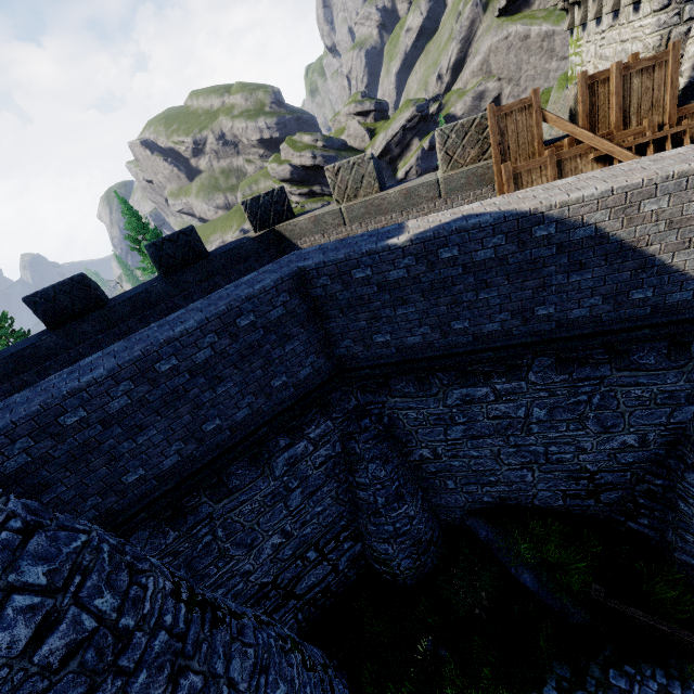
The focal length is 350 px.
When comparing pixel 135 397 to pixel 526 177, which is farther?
pixel 526 177

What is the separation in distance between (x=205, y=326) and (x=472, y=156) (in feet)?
25.3

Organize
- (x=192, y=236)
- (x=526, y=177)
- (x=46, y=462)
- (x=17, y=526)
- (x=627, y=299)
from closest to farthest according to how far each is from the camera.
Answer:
(x=17, y=526) → (x=46, y=462) → (x=627, y=299) → (x=526, y=177) → (x=192, y=236)

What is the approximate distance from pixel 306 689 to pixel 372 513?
3.96 meters

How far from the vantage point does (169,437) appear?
6.29 meters

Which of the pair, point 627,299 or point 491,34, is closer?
point 627,299

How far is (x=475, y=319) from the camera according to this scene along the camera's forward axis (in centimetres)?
669

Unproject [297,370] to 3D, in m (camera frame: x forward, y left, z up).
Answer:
(7.35, 1.04, -0.49)

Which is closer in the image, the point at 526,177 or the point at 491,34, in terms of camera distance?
the point at 526,177

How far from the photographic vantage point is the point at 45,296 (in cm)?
809

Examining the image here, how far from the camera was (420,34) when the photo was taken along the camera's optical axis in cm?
7894

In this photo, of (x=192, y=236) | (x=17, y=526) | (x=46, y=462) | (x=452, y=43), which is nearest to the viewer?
(x=17, y=526)

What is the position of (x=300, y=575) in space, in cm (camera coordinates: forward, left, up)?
(1019, 135, -670)

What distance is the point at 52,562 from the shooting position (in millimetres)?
4094

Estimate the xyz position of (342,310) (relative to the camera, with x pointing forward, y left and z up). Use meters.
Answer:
(7.06, 0.10, 0.74)

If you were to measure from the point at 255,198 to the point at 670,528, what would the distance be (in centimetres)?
1437

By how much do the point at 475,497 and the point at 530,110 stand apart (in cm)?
1045

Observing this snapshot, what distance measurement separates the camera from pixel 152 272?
36.5 meters

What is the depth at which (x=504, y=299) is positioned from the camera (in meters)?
6.36

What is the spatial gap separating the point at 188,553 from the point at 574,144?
41.5 feet

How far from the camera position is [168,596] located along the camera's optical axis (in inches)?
211

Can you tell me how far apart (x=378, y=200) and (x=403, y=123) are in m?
57.5

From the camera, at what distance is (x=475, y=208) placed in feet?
19.9
